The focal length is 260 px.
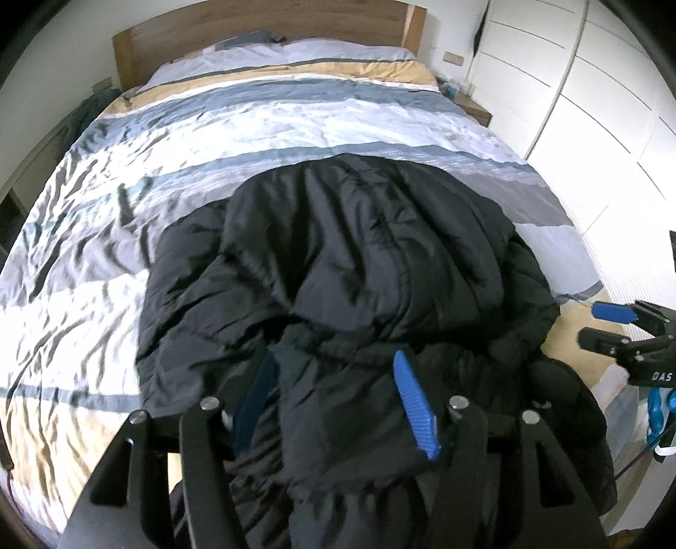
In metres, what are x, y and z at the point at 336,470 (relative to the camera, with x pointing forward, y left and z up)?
(0.146, -0.001, -0.128)

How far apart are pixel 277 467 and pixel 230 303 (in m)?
0.14

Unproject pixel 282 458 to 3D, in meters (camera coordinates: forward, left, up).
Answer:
(0.153, 0.038, -0.124)

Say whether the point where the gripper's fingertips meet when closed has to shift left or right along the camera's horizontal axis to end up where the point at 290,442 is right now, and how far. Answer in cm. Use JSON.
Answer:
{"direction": "left", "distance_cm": 3.1}

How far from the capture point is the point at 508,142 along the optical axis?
1184 millimetres

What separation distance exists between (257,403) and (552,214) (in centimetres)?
76.5

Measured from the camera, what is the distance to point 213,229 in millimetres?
276

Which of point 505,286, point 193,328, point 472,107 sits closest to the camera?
point 193,328

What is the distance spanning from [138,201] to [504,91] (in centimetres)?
192.0

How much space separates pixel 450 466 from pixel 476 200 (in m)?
0.29

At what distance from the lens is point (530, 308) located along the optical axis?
0.24m

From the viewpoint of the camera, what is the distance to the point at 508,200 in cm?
47.1

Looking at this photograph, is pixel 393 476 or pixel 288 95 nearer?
pixel 393 476

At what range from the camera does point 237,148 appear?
48.1 cm

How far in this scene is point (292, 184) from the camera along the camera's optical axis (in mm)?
248

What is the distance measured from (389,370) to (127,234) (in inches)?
18.01

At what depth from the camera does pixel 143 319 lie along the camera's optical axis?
8.57 inches

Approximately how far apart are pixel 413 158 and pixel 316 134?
0.757 ft

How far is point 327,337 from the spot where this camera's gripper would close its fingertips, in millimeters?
60

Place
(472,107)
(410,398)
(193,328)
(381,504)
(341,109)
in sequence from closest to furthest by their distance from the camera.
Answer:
(410,398) → (381,504) → (193,328) → (341,109) → (472,107)

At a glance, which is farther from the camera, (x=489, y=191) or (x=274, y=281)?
(x=489, y=191)

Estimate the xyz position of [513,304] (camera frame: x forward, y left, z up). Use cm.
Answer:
(23.5, -19.4, -2.2)

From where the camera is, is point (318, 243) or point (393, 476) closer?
point (393, 476)

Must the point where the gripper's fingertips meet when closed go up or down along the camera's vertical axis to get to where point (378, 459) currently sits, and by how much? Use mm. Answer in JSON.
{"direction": "down", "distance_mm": 87}

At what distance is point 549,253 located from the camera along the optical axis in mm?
403

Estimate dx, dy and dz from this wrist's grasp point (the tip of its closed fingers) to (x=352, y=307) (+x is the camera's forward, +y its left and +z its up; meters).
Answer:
(0.051, -0.012, 0.019)

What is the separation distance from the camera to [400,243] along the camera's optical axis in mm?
186
